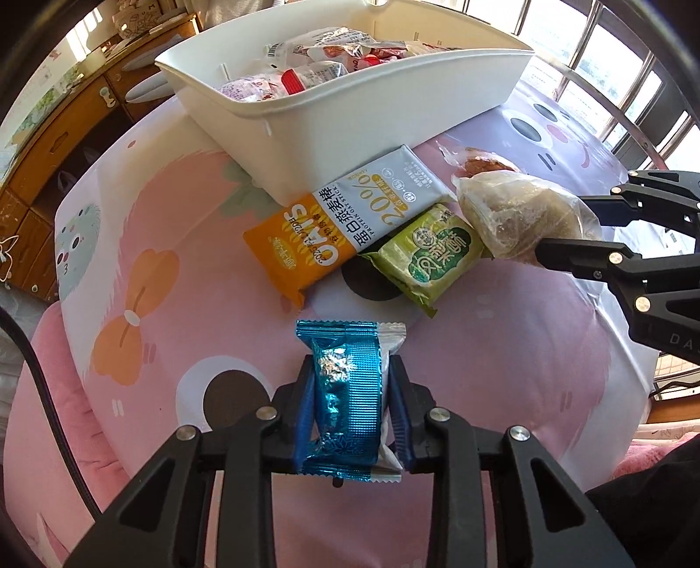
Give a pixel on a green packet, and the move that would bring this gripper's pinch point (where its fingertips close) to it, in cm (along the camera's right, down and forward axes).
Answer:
[431, 251], offset (4.4, -5.8, 0.5)

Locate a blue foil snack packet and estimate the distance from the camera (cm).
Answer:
(347, 393), 9.9 cm

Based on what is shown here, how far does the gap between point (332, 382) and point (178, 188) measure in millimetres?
194

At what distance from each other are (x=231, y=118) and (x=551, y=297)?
0.219 metres

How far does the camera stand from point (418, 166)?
0.495ft

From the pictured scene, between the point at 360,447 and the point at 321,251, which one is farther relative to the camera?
the point at 321,251

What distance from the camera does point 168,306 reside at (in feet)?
0.479

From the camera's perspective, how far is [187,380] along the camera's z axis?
0.435 feet

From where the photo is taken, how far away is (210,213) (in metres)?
0.166

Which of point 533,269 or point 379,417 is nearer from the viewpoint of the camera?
point 379,417

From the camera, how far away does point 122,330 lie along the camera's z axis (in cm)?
14.1

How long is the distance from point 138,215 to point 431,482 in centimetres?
28.6

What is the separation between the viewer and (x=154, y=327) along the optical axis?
0.142m

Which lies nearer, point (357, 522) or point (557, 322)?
point (357, 522)

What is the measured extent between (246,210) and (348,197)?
73mm

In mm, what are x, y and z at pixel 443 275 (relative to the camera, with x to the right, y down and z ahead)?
(48, -11, 131)

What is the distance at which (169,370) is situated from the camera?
13.4 centimetres

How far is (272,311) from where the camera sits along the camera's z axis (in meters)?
0.145

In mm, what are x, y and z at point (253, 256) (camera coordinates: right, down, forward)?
(-58, -24, 155)
